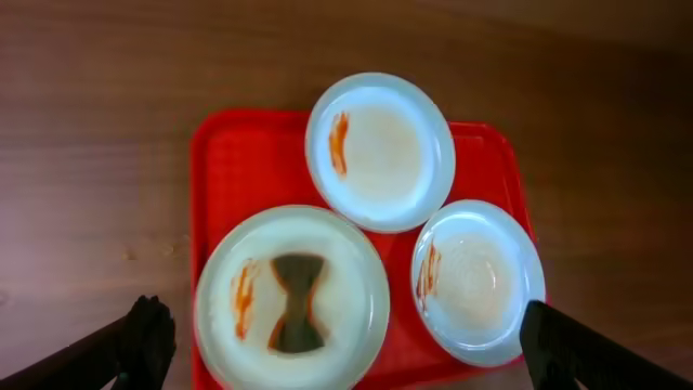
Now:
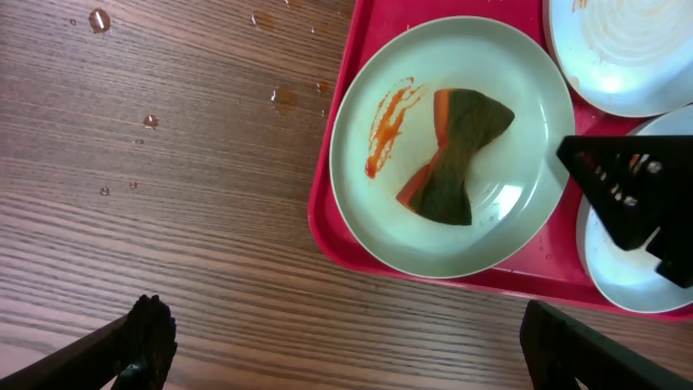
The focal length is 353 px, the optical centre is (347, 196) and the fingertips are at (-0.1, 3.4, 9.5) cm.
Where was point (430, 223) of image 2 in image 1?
[303, 357]
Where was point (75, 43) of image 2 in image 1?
out of view
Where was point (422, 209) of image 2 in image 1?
[286, 349]
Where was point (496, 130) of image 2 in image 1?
[316, 273]
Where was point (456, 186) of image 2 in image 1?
[301, 322]
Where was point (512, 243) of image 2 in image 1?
[371, 353]
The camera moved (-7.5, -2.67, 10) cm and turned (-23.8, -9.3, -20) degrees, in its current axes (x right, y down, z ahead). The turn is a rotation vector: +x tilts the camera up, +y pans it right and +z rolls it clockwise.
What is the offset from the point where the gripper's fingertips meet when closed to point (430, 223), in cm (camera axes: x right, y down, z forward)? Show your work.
Match in image 1: (303, 357)
Lens distortion: small
Without the rotation = (303, 357) rotated by (23.8, 9.3, 20) degrees = (338, 189)
Shift in x = 338 - 430 = -92 px
Pixels from centre = 338 - 347 = -9 px
Depth = (focal length × move right - pixels from centre × move ahead) / shift = (353 × (-7.5) - (-9) × 10) / (-92) = (-2647.5 - (-90)) / (-92) = -2557.5 / (-92) = 27.8 cm
Right of the camera = (x - centre x) × depth / focal length = (430 - 347) × 27.8 / 353 = 6.5 cm
Down from the camera = (y - centre y) × depth / focal length = (223 - 196) × 27.8 / 353 = 2.1 cm
Offset = (right, down, depth) - fingertips = (6.5, 2.1, 27.8) - (-0.1, 3.4, 9.5) = (6.6, -1.3, 18.3) cm
Would closing now pinch that exact spot? no
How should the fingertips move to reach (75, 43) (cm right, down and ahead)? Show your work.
Match in image 1: out of view, so can't triangulate
Estimated depth ≈ 21.2 cm
Right of the camera ≈ -16.6 cm
Down from the camera ≈ -9.3 cm
Offset = (right, down, depth) - fingertips = (-16.6, -9.3, 21.2) - (-0.1, 3.4, 9.5) = (-16.5, -12.7, 11.7) cm
Would closing now pinch that exact spot? no
